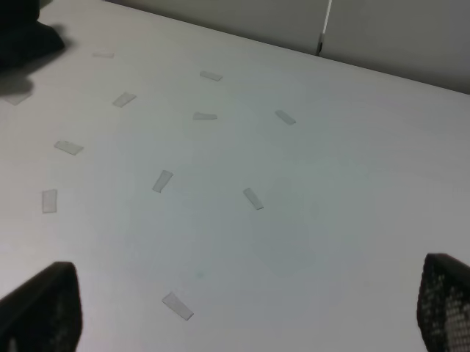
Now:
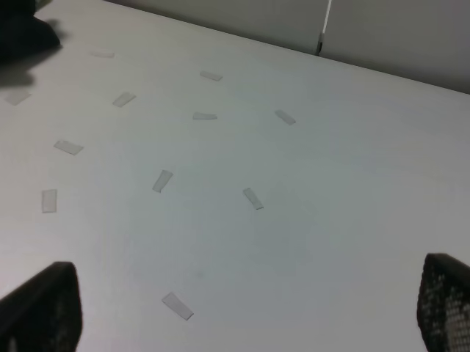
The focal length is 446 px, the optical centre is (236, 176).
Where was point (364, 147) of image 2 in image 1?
[364, 147]
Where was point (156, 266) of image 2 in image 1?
[156, 266]
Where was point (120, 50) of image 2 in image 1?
[120, 50]
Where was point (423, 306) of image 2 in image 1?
on the gripper
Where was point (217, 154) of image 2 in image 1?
[217, 154]
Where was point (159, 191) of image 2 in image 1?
[159, 191]
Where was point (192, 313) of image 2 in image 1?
[192, 313]
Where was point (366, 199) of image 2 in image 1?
[366, 200]
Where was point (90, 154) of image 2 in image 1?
[90, 154]
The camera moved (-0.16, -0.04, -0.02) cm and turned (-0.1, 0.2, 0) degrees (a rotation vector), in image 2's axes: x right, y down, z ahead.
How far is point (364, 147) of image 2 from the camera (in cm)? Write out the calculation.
Match in image 1: (364, 147)
Lens distortion: small
With the camera's turn undone = (364, 147) rotated by (0.1, -0.2, 0) degrees = (362, 146)
Parallax in x = 362 − 364 = -2 px, too small to triangulate
Depth by eye ≈ 56.0 cm
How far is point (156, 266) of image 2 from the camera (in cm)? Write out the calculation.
Match in image 1: (156, 266)
Lens distortion: small
With the camera's turn undone = (156, 266) rotated by (0.1, -0.2, 0) degrees = (154, 265)
Parallax in x = 154 − 156 = -2 px, too small to triangulate
Depth by eye ≈ 42.6 cm
